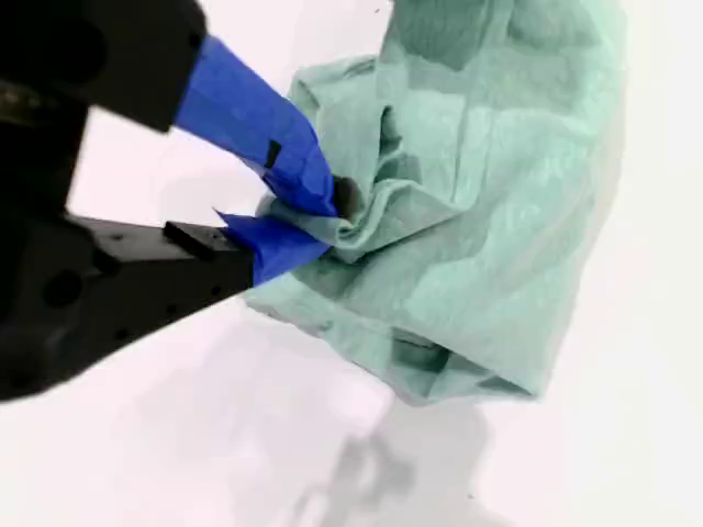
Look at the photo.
**What's the straight distance from point 305,394 over to point 242,494?
1: 11.3 cm
2: 6.7 cm**
2

**What's the straight distance from point 178,347 over to point 566,503?
1: 6.3 cm
2: 11.3 cm
3: 36.8 cm
4: 20.4 cm**
4

**What's the straight distance from point 562,374 over to point 125,482?
1: 6.4 cm
2: 3.2 cm
3: 12.9 cm
4: 26.1 cm**
4

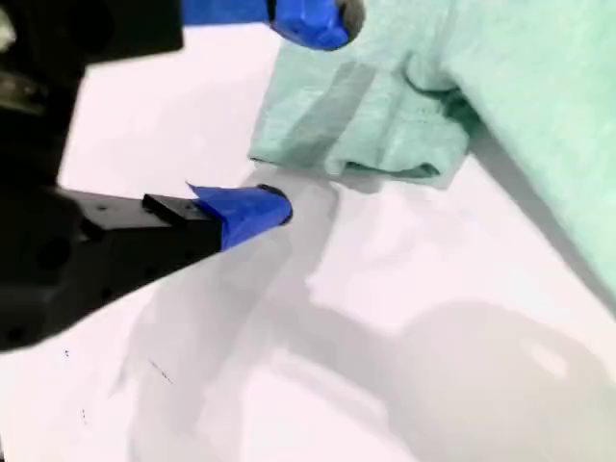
**What's the straight distance from point 73,372 over to point 523,438?
1: 12.2 cm
2: 18.6 cm
3: 8.0 cm**
2

**What's the straight distance from point 431,374 over to point 372,255?
1: 5.5 cm
2: 3.4 cm**
2

**What's the straight distance from point 554,313 over to point 480,310?**
1.4 cm

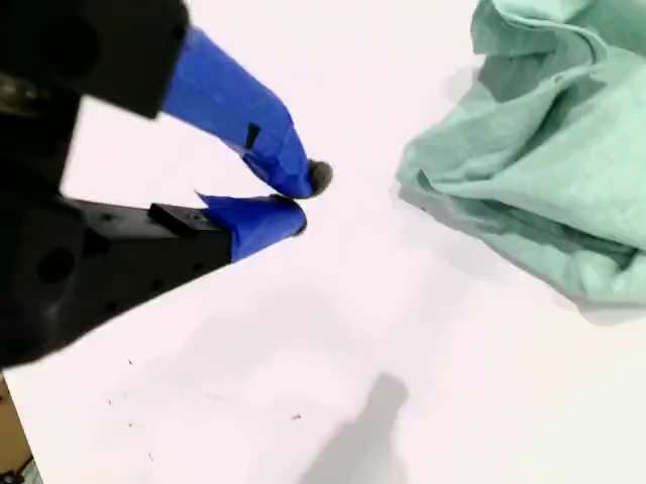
**What's the straight distance from point 464,278 over to point 133,441?
1: 21.8 cm
2: 10.3 cm
3: 4.9 cm**
1

**What's the straight distance from point 434,443 over to point 577,299?
1: 7.7 cm
2: 14.1 cm
3: 26.0 cm**
1

**What's the straight distance from point 304,264 over to point 588,362?
1: 22.1 cm
2: 8.8 cm
3: 35.1 cm
4: 13.9 cm**
4

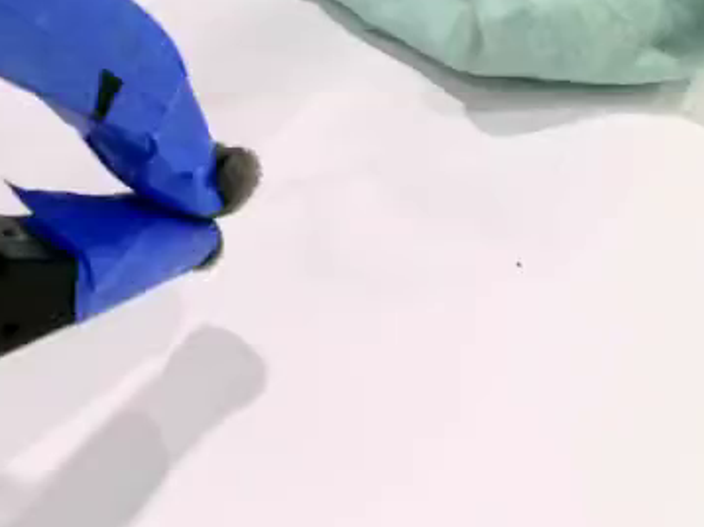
**What's the straight distance from point 472,170 over to point 329,364?
1: 2.6 cm
2: 10.1 cm
3: 5.1 cm
4: 1.3 cm**
3

**What's the straight distance from point 620,111 over to point 659,409?
1: 6.8 cm
2: 20.9 cm
3: 3.9 cm
4: 11.9 cm**
1

**What's the straight distance from point 588,402 over to point 221,309?
1: 6.7 cm
2: 12.6 cm
3: 23.6 cm**
1

